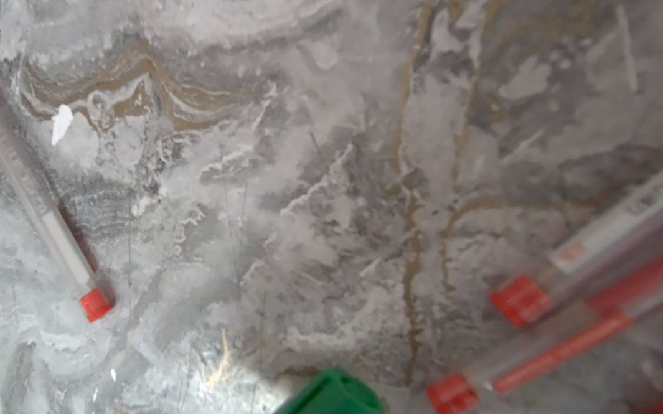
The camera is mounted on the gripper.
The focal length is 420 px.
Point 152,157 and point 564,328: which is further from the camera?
point 152,157

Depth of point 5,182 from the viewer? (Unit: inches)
4.8

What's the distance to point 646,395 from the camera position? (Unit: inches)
3.9

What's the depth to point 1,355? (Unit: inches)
5.1

